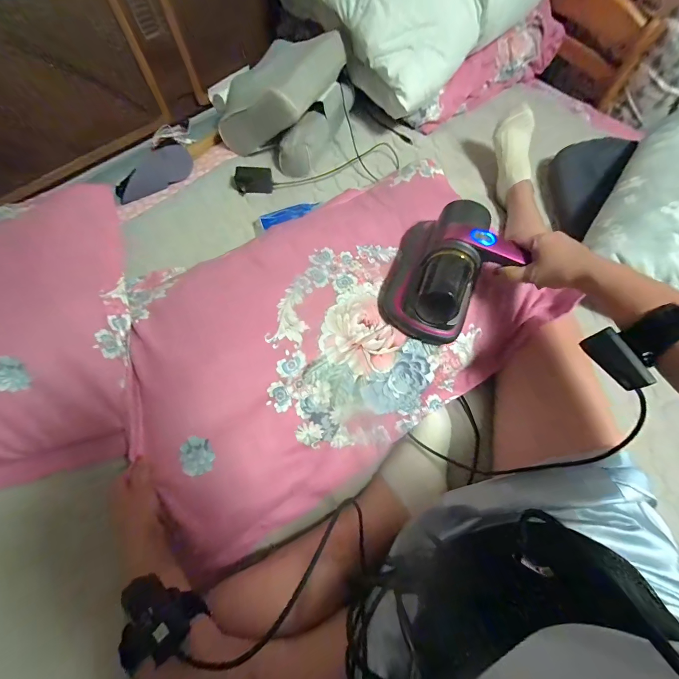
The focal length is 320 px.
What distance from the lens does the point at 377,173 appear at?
74.8 centimetres

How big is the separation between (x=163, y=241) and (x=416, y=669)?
0.773 m

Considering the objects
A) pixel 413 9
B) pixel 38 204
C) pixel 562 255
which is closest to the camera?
pixel 562 255

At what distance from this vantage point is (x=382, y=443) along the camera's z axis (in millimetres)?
507

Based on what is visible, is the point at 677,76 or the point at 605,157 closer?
the point at 605,157

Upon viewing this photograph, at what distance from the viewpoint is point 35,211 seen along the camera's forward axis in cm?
52.4

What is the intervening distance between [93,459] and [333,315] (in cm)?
41.7

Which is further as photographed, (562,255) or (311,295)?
(311,295)

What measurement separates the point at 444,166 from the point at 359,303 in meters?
0.516

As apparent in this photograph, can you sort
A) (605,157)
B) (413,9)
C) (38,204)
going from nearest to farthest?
1. (38,204)
2. (413,9)
3. (605,157)

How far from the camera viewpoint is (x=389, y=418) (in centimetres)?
50.5

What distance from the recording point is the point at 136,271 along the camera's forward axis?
60.2cm

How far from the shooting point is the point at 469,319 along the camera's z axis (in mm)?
520

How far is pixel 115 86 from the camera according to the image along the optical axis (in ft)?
2.383

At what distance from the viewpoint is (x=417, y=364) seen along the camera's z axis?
0.497m

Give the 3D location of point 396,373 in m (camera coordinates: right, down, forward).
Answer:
(0.088, 0.052, 0.492)

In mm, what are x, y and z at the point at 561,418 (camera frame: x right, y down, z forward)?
(345, 122, 498)

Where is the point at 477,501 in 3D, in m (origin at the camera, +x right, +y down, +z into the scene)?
(0.196, 0.231, 0.456)

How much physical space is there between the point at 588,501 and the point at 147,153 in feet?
3.382

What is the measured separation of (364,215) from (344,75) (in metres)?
0.416

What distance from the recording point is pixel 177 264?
63.8 centimetres

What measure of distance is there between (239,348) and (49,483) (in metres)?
0.344

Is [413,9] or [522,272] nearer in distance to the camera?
[522,272]
